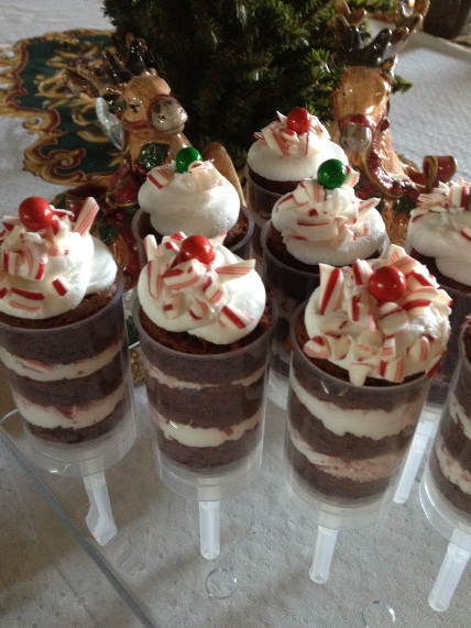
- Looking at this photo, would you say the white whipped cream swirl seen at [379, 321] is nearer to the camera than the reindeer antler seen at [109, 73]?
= yep
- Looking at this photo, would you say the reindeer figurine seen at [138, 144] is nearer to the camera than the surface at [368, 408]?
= nope
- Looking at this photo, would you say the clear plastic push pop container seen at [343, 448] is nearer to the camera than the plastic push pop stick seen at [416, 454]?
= yep
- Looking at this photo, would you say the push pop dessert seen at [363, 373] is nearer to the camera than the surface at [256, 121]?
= yep
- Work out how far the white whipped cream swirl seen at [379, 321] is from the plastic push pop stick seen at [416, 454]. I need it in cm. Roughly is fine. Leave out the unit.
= 13
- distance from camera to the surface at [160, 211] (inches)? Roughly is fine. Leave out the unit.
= 17
